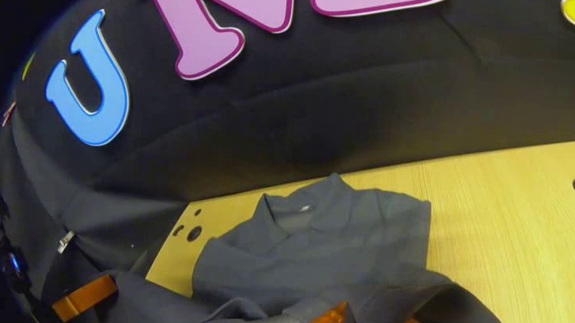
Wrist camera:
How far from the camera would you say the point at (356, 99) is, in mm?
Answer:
340
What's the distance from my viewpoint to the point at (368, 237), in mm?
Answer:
343
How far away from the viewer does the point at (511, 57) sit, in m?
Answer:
0.215
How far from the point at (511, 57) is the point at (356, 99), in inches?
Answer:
9.4
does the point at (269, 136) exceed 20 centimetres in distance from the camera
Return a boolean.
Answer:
true
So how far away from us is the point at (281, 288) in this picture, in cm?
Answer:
33.4
